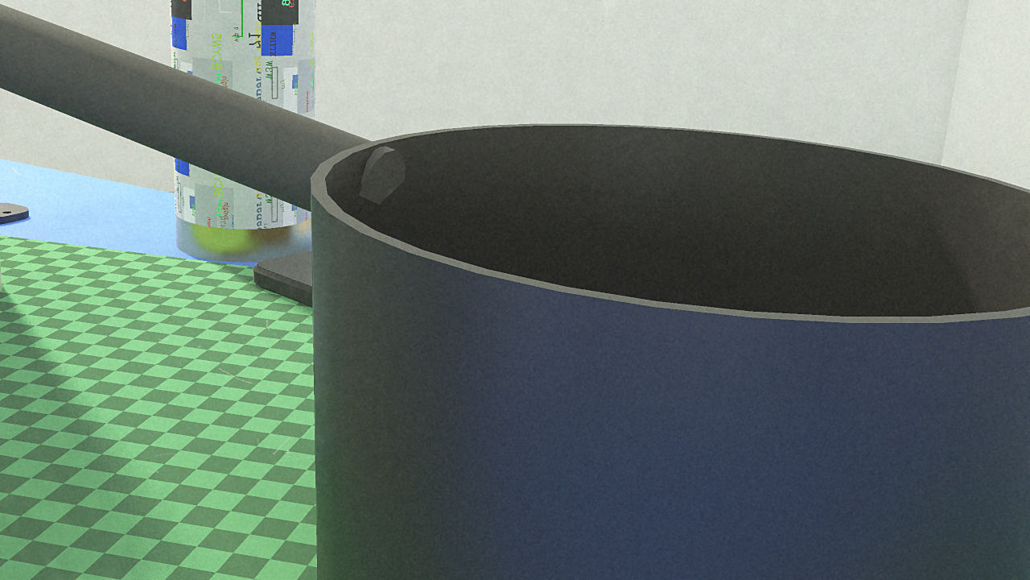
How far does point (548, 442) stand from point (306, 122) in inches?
5.30

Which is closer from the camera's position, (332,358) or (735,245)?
(332,358)

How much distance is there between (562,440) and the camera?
0.628 ft

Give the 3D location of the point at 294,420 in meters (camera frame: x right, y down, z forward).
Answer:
(-0.067, 0.040, 0.362)

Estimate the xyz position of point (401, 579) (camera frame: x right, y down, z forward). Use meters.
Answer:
(-0.021, 0.053, 0.220)

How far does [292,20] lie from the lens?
19.82 inches

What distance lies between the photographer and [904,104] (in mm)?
4492

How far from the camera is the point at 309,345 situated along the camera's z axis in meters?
0.424

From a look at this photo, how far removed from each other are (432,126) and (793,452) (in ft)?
12.061

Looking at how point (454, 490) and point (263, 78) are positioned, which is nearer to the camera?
point (454, 490)

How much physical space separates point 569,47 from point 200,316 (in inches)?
140.25

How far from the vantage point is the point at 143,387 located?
37.9cm

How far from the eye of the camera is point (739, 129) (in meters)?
4.249

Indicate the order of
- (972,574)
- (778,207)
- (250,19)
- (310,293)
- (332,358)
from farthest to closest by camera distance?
(250,19)
(310,293)
(778,207)
(332,358)
(972,574)

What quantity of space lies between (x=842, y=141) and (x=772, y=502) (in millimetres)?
4444

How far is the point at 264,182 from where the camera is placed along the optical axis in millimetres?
294

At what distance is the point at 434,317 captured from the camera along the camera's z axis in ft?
0.654

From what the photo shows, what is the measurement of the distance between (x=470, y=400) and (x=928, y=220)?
164mm

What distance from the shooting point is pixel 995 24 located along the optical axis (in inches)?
171.22

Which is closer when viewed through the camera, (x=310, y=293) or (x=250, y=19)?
(x=310, y=293)

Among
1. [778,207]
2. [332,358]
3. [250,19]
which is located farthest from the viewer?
[250,19]

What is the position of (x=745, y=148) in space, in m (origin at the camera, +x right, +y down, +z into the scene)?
(0.065, -0.040, 0.335)

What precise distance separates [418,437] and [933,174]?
0.551 feet
